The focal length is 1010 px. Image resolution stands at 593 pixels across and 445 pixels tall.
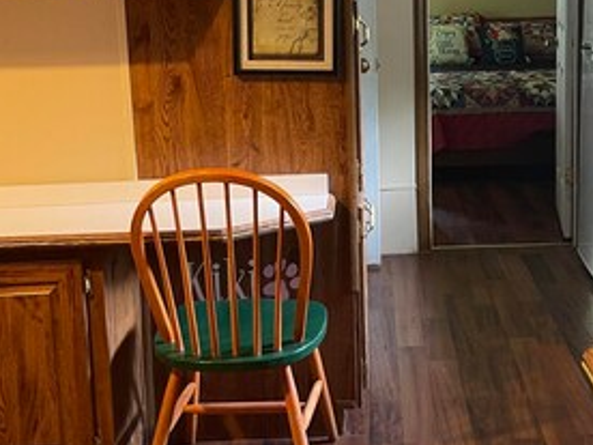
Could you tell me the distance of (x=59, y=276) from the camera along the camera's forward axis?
8.72ft

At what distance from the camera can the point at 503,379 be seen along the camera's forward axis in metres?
3.41

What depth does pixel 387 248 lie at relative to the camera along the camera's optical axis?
4.95 meters

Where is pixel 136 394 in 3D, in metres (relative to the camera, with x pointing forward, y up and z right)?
(3.04, -0.49, -0.45)

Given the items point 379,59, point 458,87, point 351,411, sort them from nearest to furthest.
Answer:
point 351,411
point 379,59
point 458,87

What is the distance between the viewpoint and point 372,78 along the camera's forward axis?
4.54m

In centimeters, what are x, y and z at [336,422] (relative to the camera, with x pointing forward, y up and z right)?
(312, -60, 13)

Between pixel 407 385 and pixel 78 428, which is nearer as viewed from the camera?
pixel 78 428

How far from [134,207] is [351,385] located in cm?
88

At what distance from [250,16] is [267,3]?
0.21 ft

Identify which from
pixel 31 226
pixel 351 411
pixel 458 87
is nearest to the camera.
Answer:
pixel 31 226

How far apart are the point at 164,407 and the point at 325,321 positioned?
47cm

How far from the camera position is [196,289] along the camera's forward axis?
120 inches

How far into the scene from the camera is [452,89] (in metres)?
6.02

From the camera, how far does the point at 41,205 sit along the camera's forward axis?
2.92 m

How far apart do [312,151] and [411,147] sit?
1876 mm

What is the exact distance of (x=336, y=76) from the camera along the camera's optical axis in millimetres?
2958

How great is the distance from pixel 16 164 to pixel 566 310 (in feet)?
7.19

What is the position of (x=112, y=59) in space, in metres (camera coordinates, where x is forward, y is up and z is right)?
(3.02, 0.48, -0.53)

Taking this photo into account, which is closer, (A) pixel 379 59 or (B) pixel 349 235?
(B) pixel 349 235

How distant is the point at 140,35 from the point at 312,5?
509 millimetres

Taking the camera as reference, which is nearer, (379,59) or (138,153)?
(138,153)

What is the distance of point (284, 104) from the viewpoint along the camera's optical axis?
9.86ft
